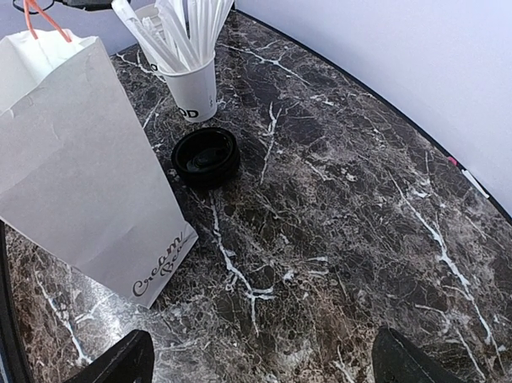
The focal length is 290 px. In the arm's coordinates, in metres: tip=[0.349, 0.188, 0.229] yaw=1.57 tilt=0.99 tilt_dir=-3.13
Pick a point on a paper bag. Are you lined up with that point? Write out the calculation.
Paper bag: pixel (85, 189)
Where the gripper would land if it went straight down: (267, 356)
Gap right in the picture ≈ -0.118 m
Gap up in the picture ≈ 0.090 m
Picture right, in the arm's axes = (cos(yaw), sin(yaw)) = (cos(1.57), sin(1.57)) = (0.001, 1.000)
Picture up, in the arm's axes = (-sin(yaw), cos(yaw)) = (-1.000, 0.001)
Move = gap right × picture right + gap up × picture up = -0.118 × (0.001, 1.000) + 0.090 × (-1.000, 0.001) = (-0.090, -0.118) m
Goal = tip + move = (0.349, 0.188) + (-0.090, -0.118) = (0.259, 0.070) m
Distance to move = √((-0.090)² + (-0.118)²) = 0.148 m
Lined up (within 0.02 m)? 0.148 ≥ 0.02, so no
